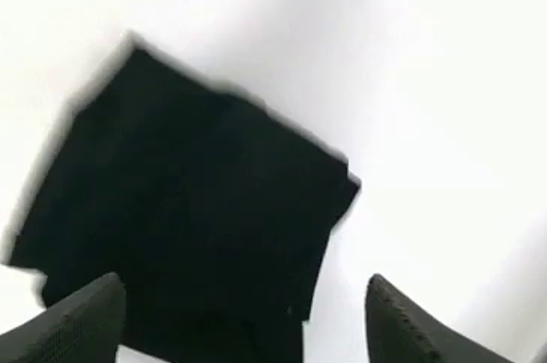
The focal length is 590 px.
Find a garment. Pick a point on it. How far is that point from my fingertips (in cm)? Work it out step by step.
Where the fingertips would meet: pixel (240, 283), depth: about 14.9 cm
Garment: pixel (176, 188), depth: about 38.1 cm
Ahead = object depth - fingertip depth = 38.1 - 14.9 = 23.2 cm
Right of the fingertips: about -5.1 cm
Down from the fingertips: about -3.5 cm
Distance = sqrt(ahead^2 + right^2 + down^2) = sqrt(23.2^2 + (-5.1)^2 + (-3.5)^2) = 24.0 cm
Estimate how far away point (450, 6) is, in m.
0.454
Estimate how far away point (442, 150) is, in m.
0.446
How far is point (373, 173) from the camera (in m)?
0.429
